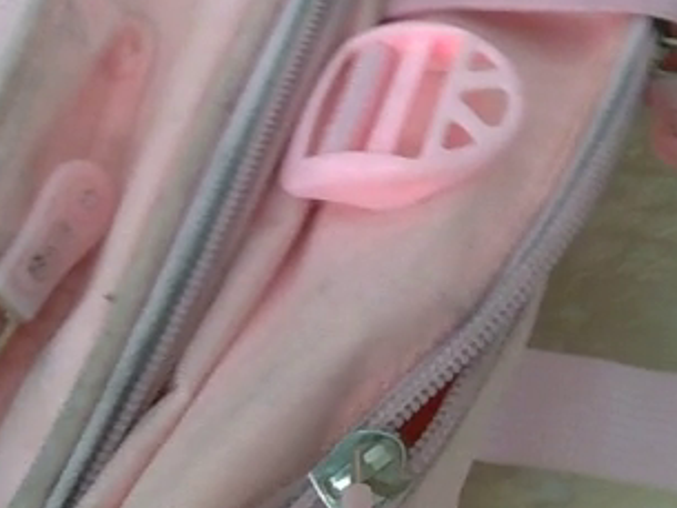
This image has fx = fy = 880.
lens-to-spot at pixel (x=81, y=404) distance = 5 in
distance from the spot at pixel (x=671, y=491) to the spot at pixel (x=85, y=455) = 5 in
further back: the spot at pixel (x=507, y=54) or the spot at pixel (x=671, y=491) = The spot at pixel (x=671, y=491)
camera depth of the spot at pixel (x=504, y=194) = 5 in
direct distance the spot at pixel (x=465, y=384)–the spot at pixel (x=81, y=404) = 2 in
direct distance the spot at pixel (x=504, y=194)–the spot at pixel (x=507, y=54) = 1 in
